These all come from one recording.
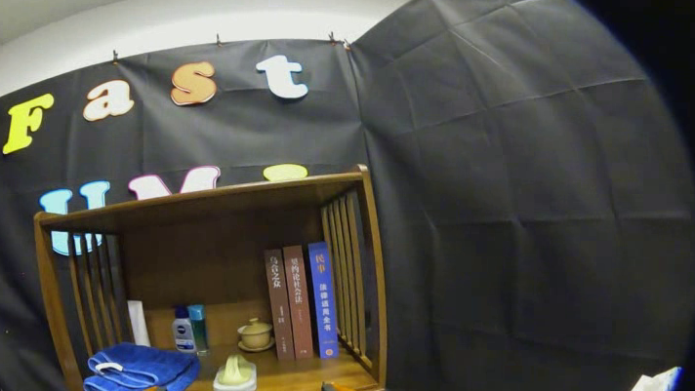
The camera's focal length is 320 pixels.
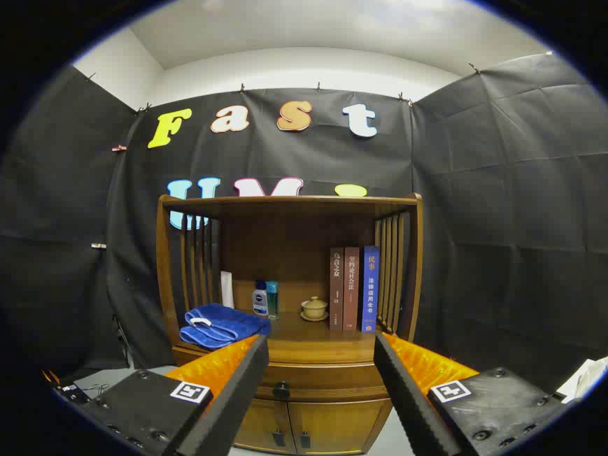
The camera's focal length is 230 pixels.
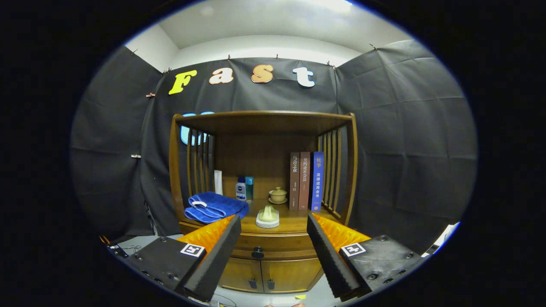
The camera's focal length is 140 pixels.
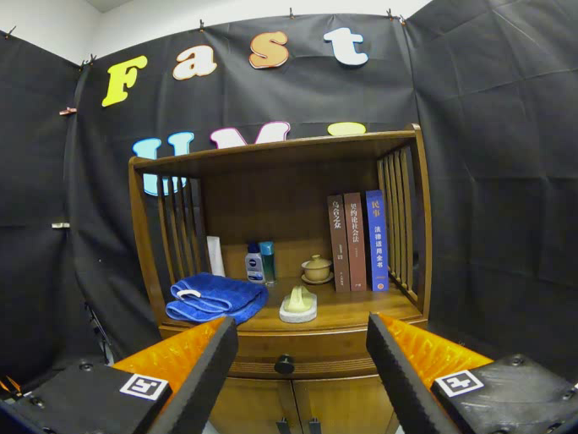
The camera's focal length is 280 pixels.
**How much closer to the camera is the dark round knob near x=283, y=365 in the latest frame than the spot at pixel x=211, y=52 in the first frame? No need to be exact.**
88 centimetres

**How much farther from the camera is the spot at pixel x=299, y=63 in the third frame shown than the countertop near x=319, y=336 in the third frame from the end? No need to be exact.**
67 centimetres

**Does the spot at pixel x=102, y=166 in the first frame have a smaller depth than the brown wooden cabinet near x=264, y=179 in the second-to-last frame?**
Nope

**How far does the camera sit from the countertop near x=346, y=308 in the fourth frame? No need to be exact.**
55 centimetres

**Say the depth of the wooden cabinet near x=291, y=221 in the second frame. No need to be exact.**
77 centimetres

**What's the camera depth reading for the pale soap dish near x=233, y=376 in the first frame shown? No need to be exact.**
41 centimetres

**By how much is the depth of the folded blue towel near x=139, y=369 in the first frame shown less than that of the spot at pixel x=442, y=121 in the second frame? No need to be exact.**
62 centimetres

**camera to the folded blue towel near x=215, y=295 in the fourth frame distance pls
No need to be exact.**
55 centimetres

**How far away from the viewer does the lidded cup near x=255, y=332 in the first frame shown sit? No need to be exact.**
62 centimetres

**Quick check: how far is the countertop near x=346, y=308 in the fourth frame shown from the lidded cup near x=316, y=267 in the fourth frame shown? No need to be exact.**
18 centimetres

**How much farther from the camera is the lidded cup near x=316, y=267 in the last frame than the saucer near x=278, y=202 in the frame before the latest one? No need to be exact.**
12 centimetres

